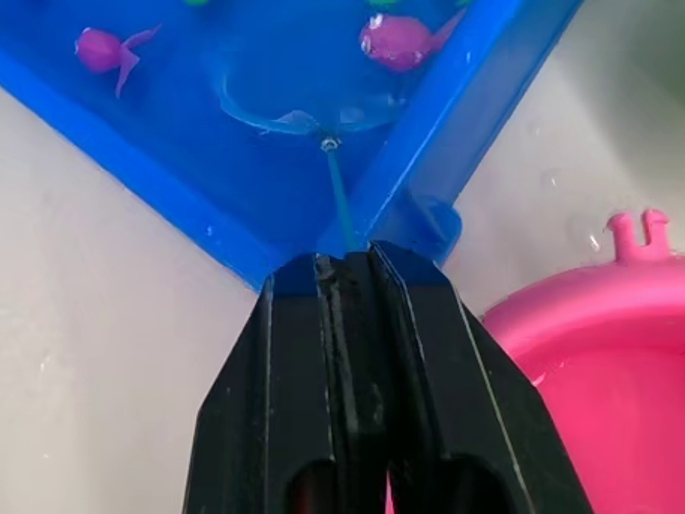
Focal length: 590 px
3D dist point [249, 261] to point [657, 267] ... 87 millimeters
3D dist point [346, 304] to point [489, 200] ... 139 millimeters
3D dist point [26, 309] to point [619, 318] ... 245 millimeters
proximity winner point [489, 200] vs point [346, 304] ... Point [346, 304]
